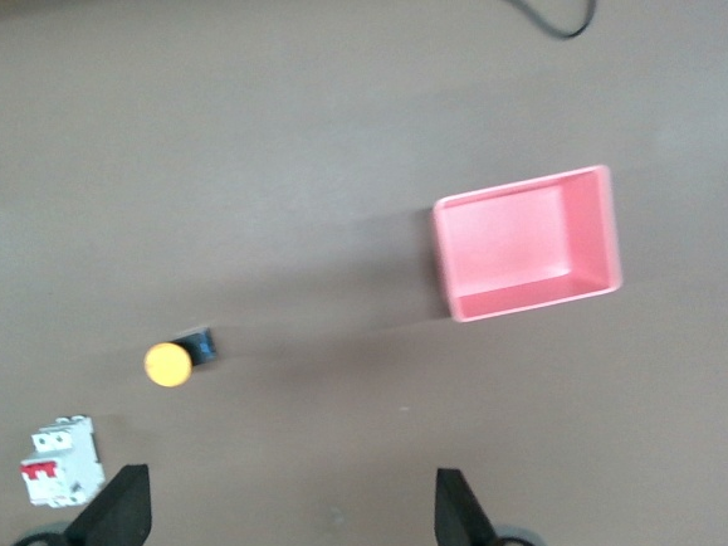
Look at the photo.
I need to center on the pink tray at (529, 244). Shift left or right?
right

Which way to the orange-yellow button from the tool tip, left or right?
left

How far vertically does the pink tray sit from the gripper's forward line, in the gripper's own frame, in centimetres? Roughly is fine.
up: 8 cm

